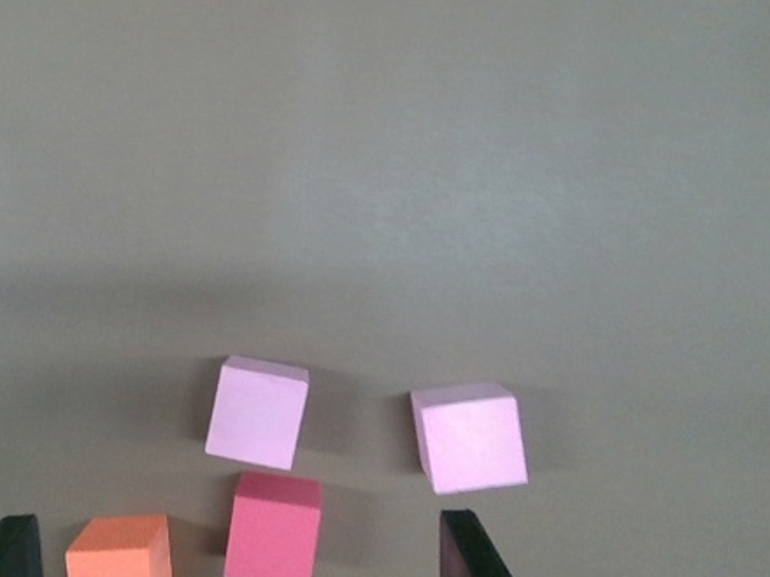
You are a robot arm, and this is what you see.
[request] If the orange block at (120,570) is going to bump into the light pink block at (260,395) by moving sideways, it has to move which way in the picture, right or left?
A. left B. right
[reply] B
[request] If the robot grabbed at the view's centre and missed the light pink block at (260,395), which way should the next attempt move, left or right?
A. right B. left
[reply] B
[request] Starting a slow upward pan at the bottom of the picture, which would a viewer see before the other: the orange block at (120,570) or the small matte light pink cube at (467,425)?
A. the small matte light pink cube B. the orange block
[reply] B
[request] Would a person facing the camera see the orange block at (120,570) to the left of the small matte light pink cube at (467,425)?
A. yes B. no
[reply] B
